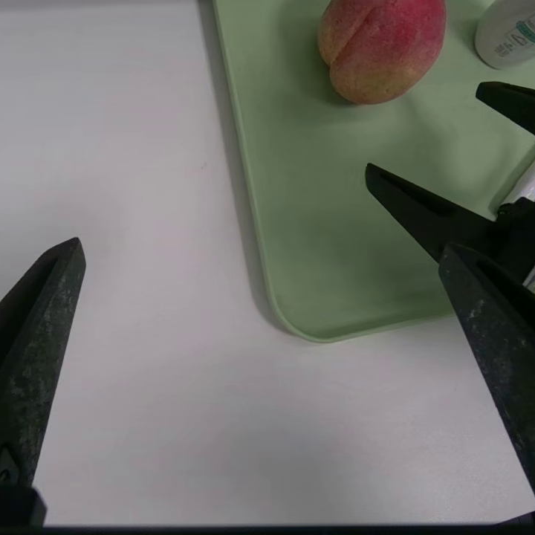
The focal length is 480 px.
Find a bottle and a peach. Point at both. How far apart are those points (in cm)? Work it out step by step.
Bottle: pixel (523, 24), depth ≈ 30.3 cm
Peach: pixel (381, 34), depth ≈ 25.1 cm
Difference across the image ≈ 11.3 cm
Depth difference = 30.3 − 25.1 = 5.2 cm
Straight-line distance = √(difference across the image² + depth difference²) = √(11.3² + 5.2²) = 12.4 cm
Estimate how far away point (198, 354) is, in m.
0.278
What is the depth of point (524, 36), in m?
0.308
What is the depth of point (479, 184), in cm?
33.2
